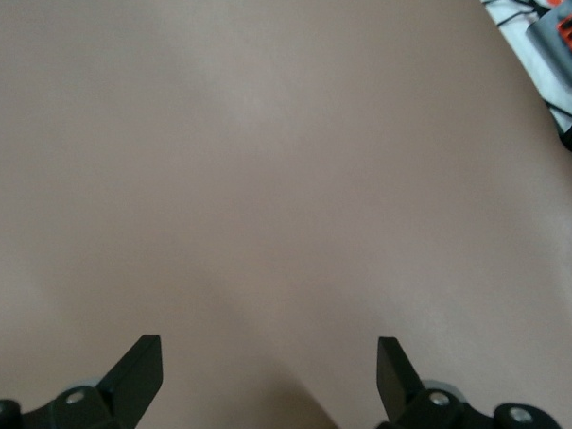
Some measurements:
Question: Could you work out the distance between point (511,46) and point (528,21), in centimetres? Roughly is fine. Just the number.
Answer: 3

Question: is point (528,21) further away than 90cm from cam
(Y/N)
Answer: N

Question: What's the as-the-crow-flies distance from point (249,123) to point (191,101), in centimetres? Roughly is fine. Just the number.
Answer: 8

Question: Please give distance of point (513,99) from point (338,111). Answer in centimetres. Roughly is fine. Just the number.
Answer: 22

